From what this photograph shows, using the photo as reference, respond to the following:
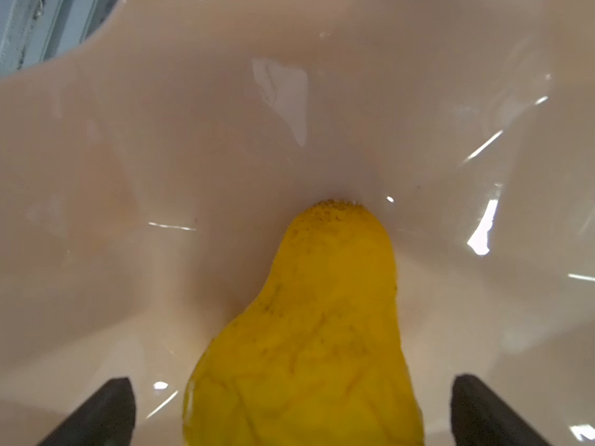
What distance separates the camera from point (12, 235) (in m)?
0.087

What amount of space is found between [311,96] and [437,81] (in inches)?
1.32

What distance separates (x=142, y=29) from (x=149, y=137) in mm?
27

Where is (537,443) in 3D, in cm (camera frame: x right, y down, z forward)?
(4.7, 4.0, 7.5)

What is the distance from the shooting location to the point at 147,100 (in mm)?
87

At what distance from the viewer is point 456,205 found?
0.116 meters

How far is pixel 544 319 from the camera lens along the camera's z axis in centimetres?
12.2

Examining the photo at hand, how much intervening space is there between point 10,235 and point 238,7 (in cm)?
7.6

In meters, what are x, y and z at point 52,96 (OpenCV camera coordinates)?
(-0.057, -0.028, 0.079)

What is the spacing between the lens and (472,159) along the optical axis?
0.108m

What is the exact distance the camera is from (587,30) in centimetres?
8.0

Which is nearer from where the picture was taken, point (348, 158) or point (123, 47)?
point (123, 47)

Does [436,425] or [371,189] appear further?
[436,425]

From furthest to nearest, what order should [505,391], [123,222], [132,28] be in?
1. [505,391]
2. [123,222]
3. [132,28]

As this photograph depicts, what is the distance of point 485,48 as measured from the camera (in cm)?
8.7

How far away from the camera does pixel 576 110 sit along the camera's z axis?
9.4cm
